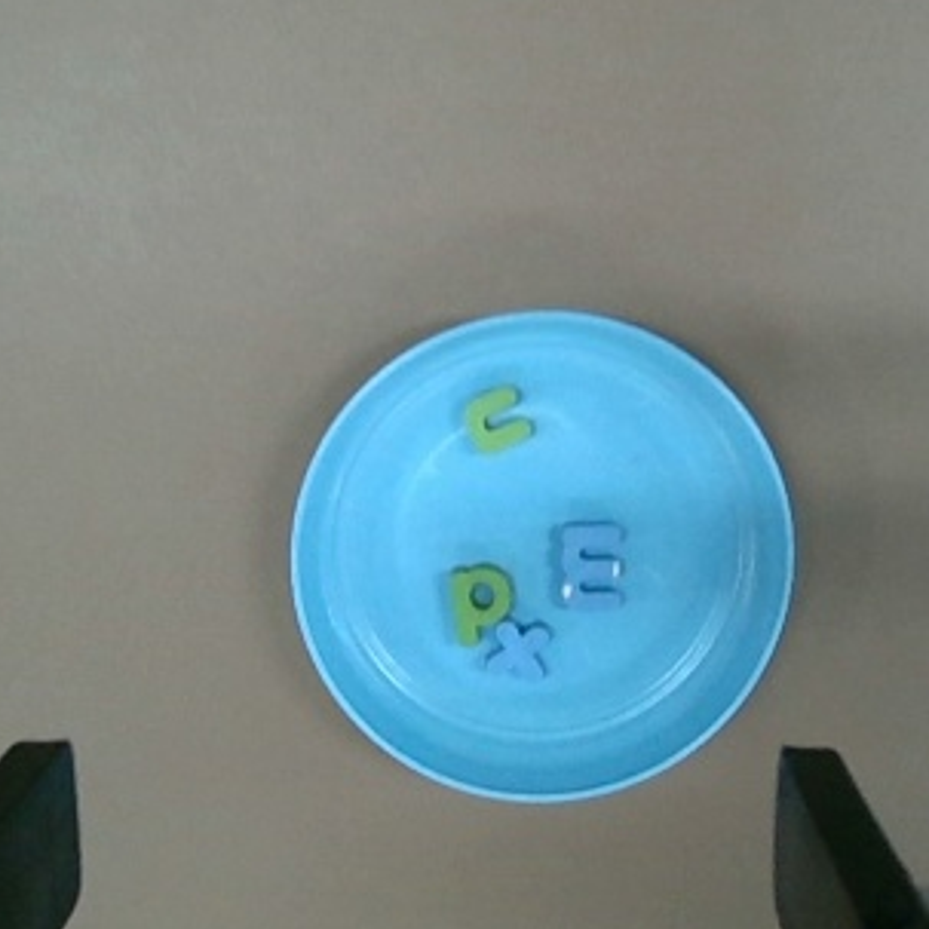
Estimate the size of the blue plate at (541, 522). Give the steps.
Actual size ≈ 19.9 cm
Edges: (292, 556), (792, 556)
Size in pixels = 792 − 292 = 500 px
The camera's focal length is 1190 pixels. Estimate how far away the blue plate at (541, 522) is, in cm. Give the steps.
Depth = focal length × actual size ÷ size in pixels = 1190 × 19.9 ÷ 500 = 47.4 cm
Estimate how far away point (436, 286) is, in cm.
48.4
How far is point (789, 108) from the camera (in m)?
0.482
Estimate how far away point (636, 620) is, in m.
0.497
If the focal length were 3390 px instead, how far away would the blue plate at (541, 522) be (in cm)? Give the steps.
Depth = focal length × actual size ÷ size in pixels = 3390 × 19.9 ÷ 500 = 134.9 cm
